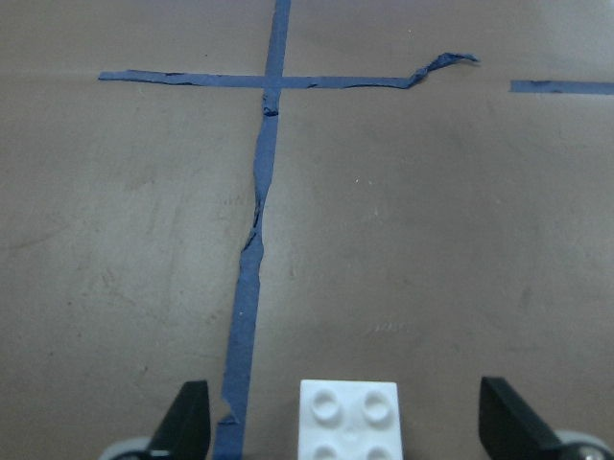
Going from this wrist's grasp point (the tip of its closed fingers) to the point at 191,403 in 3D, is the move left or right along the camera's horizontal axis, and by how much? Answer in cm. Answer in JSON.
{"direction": "left", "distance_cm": 4.6}

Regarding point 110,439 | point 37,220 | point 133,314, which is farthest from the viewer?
point 37,220

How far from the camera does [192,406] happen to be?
128 millimetres

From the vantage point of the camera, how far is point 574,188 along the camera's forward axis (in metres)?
0.213

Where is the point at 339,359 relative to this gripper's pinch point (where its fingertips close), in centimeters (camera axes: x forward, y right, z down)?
(1.0, 0.0, -0.8)

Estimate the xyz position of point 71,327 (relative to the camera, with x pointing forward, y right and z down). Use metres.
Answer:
(0.178, -0.095, 0.039)

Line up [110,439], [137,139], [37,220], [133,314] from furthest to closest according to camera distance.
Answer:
[137,139], [37,220], [133,314], [110,439]

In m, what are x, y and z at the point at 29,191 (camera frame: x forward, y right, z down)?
(0.215, -0.135, -0.019)

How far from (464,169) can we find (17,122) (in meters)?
0.238

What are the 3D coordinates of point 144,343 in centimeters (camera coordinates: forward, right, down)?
(17.4, -6.4, 4.4)

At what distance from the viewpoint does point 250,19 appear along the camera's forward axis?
0.290m

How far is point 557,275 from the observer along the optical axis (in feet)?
0.617

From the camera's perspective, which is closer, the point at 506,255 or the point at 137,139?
the point at 506,255

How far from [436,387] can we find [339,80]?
0.567 ft

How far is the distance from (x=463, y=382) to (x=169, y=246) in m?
0.133

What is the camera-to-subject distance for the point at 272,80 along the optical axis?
25.7cm

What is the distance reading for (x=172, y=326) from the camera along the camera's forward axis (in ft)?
0.583

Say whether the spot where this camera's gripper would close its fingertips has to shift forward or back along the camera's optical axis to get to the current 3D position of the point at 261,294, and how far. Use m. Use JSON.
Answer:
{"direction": "forward", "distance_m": 0.025}

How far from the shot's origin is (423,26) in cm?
28.4

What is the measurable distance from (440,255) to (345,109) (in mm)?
98

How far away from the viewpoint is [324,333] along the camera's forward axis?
176mm

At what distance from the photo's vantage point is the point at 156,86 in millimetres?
255

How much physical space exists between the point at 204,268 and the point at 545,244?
0.149 m

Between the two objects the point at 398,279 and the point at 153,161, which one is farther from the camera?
the point at 153,161

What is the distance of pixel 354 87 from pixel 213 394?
178 millimetres

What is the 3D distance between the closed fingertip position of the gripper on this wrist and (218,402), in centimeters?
4.5

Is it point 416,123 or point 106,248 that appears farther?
point 416,123
